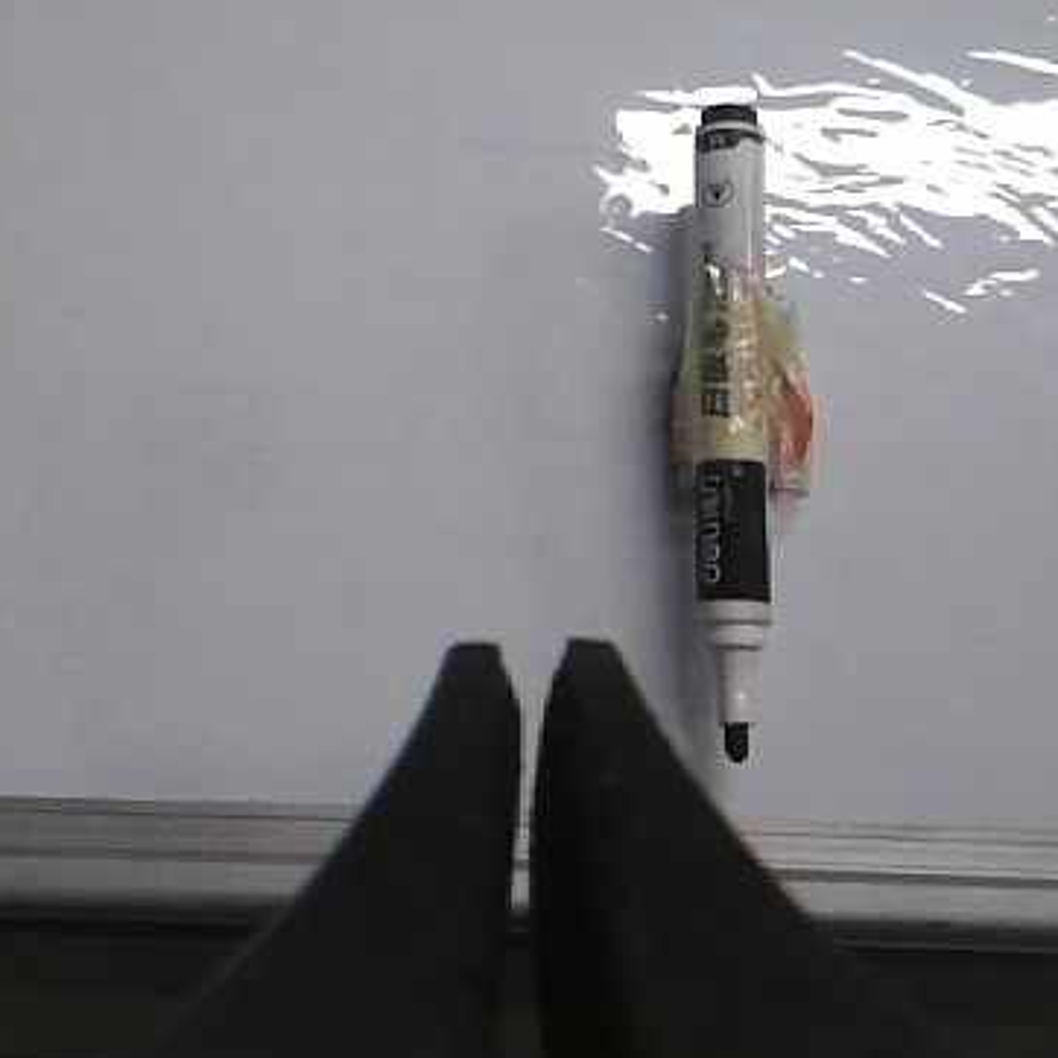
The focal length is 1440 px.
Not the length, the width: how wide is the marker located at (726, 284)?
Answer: 0.6in
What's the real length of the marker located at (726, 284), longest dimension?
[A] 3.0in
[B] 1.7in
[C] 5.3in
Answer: C
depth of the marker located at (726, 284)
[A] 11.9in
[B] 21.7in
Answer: A
